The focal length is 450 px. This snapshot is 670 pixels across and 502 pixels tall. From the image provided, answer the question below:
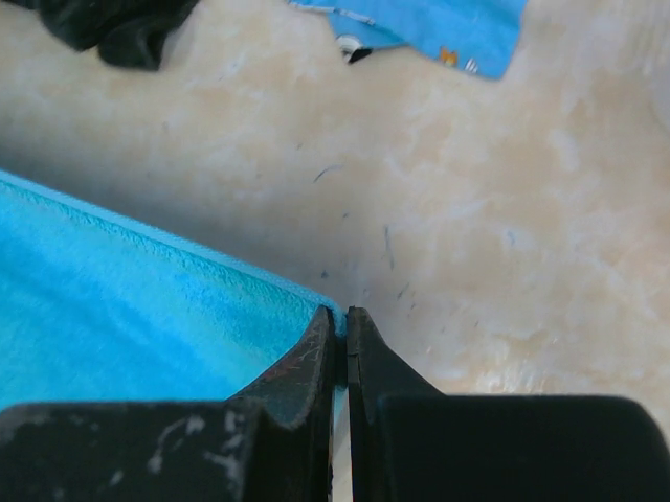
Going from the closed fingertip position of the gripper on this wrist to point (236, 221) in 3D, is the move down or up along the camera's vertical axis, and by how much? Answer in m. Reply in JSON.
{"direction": "up", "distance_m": 0.039}

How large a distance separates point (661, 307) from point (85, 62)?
0.36m

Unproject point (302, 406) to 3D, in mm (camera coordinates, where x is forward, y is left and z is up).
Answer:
(72, 5, -25)

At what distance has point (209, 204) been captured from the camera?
10.54 inches

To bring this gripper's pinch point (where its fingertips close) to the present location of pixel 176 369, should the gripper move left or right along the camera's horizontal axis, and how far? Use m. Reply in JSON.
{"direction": "left", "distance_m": 0.085}

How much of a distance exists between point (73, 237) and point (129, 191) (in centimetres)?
4.7

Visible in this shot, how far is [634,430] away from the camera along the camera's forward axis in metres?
0.03

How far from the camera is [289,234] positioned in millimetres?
258

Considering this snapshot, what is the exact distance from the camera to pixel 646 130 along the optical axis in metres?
0.23

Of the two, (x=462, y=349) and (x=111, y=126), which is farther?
(x=111, y=126)

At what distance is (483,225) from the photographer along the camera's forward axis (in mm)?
242

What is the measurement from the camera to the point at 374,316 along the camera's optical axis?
246 millimetres

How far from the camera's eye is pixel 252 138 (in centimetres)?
26.8

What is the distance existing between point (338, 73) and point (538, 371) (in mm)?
199

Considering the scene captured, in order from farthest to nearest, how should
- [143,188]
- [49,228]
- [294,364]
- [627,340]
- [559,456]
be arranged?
[143,188], [49,228], [627,340], [294,364], [559,456]

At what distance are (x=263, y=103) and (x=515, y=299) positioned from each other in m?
0.18

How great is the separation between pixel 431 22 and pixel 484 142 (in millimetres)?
74

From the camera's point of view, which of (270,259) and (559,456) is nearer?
(559,456)

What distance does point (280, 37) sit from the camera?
0.27 m

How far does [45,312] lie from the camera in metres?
0.26

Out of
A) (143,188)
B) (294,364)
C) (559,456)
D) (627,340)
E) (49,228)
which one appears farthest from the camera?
(143,188)

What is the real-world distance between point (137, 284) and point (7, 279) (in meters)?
0.09

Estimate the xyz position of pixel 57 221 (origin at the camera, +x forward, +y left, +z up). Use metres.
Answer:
(0.242, 0.145, 0.016)

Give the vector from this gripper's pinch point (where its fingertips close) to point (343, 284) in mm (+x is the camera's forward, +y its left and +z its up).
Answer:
(101, -1, 3)

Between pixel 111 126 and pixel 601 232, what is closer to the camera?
pixel 601 232

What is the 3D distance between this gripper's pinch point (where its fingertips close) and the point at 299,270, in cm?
10.9

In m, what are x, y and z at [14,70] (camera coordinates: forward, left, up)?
(0.298, 0.204, 0.115)
